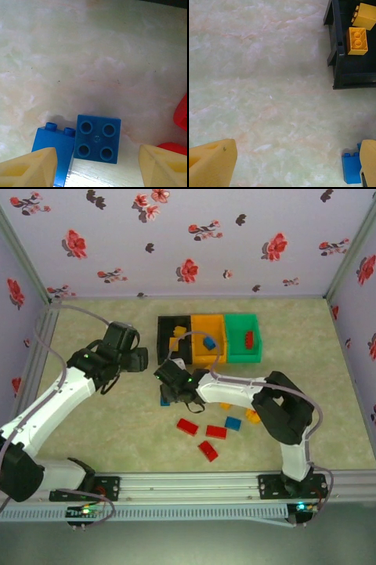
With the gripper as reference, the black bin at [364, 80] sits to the right.
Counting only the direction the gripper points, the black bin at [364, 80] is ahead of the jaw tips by eighteen centimetres.
